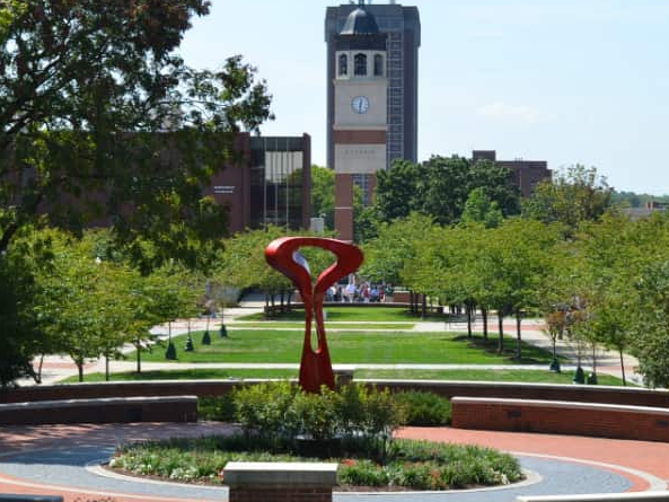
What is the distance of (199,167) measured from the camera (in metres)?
31.0

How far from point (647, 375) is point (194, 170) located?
37.3 ft

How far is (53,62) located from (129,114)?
6.65ft

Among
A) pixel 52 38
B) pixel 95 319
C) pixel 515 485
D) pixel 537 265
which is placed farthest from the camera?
pixel 537 265

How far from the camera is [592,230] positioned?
199 ft

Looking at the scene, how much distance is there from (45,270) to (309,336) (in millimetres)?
10248

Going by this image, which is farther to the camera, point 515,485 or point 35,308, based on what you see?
point 35,308

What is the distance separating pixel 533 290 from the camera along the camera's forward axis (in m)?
52.1

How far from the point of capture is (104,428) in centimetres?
2880

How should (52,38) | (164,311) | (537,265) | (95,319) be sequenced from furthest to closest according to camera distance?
1. (537,265)
2. (164,311)
3. (95,319)
4. (52,38)

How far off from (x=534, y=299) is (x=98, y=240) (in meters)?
18.0

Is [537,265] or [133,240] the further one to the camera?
[537,265]

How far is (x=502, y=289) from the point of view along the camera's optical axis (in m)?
53.1

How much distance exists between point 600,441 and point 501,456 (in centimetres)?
576

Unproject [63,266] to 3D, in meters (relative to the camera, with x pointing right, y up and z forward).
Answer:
(-7.33, -0.42, 35.80)

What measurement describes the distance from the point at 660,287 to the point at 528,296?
2284 cm

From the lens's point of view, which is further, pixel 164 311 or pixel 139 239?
pixel 164 311

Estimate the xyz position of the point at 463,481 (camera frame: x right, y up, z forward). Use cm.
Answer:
(201, -359, 2072)

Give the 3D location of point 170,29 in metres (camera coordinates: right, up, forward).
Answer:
(-3.71, 5.01, 29.66)

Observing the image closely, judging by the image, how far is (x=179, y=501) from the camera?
18.6 m

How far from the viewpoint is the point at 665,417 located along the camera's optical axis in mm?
27225

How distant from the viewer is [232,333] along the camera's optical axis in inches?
2589

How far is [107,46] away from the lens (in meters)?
29.2
